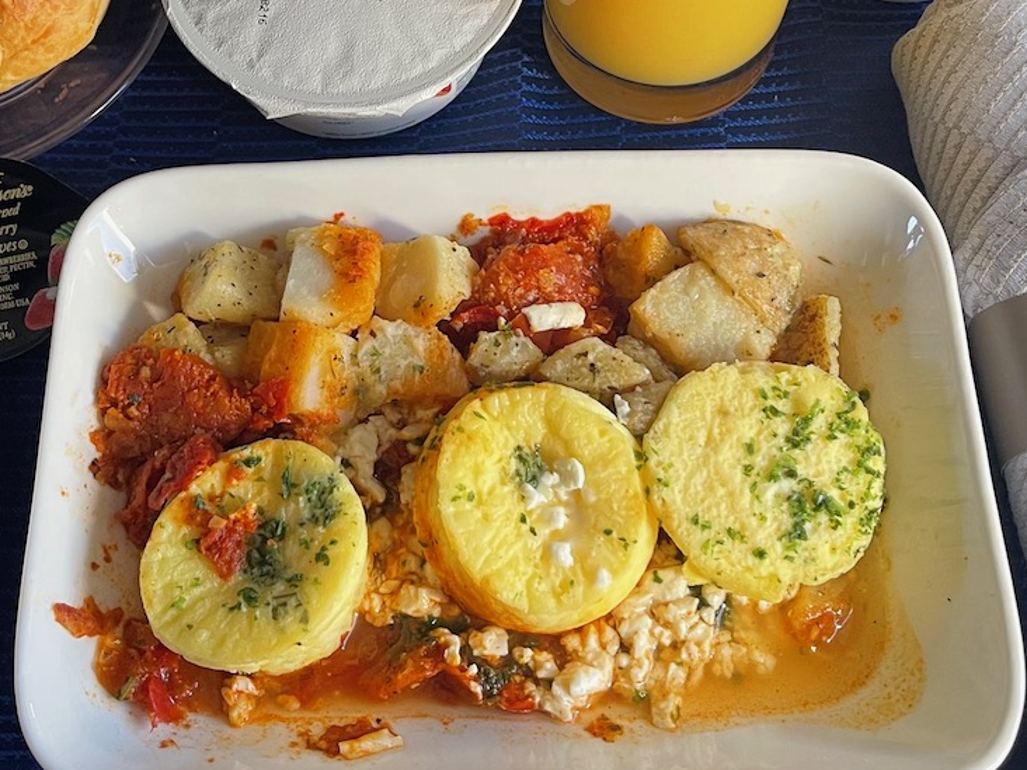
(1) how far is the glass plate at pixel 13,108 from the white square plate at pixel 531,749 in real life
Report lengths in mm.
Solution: Roughly 208 mm in a straight line.
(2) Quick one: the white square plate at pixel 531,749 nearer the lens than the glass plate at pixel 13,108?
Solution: yes
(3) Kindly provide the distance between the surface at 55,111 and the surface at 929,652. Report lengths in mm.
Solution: Estimated: 248 mm.
